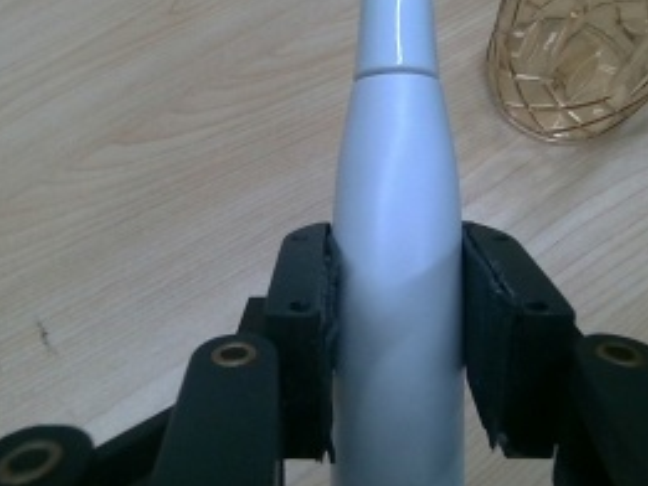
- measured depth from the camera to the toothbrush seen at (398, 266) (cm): 8.9
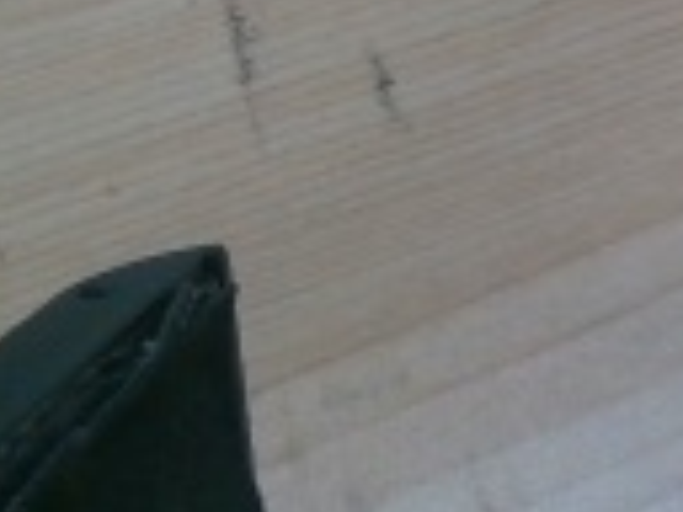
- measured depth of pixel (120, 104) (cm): 20.0
